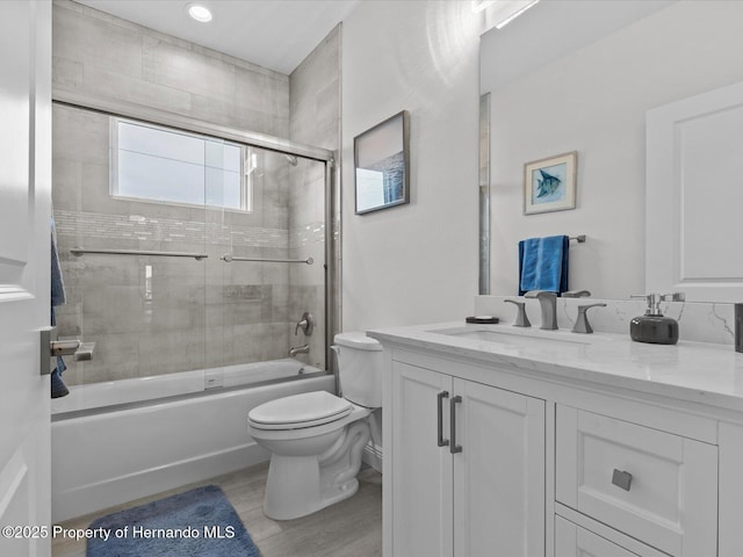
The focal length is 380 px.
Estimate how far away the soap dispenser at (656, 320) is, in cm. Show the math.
Opposite edges: (654, 293), (654, 344)
True size ≈ 12.7 cm
Apparent size = 344 - 293 = 51 px
Depth = focal length · true size / apparent size = 380 · 12.7 / 51 = 94.6 cm
